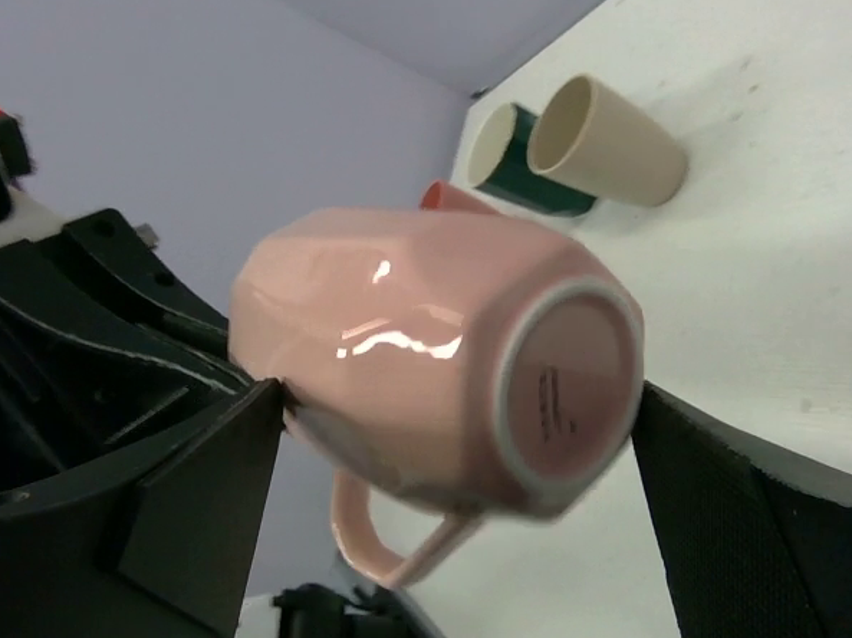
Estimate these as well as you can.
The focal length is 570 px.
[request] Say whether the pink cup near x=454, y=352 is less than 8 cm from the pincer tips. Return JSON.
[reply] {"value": true}
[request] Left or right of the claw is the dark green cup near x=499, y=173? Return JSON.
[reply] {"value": "right"}
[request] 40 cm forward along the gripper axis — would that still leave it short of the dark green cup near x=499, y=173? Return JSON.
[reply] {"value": false}
